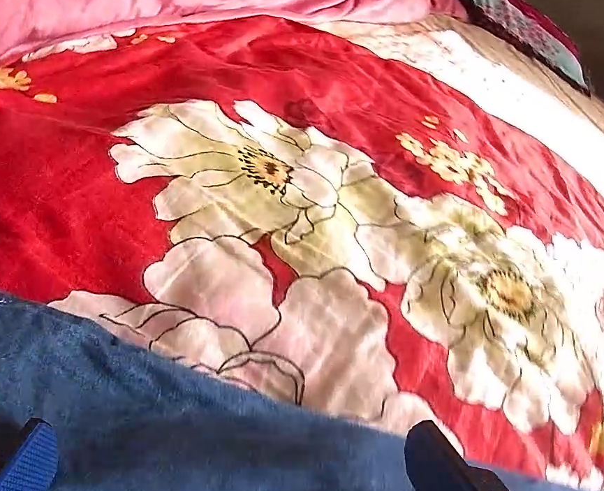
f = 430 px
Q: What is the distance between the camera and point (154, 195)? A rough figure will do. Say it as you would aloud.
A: Nineteen centimetres.
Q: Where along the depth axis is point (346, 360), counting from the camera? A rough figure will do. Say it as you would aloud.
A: Seventeen centimetres.
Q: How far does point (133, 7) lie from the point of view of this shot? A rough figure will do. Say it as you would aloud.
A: Thirty-seven centimetres.
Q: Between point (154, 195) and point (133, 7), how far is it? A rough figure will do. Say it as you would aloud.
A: Thirty-one centimetres.
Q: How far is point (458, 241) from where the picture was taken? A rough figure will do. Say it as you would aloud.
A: Twenty-five centimetres.
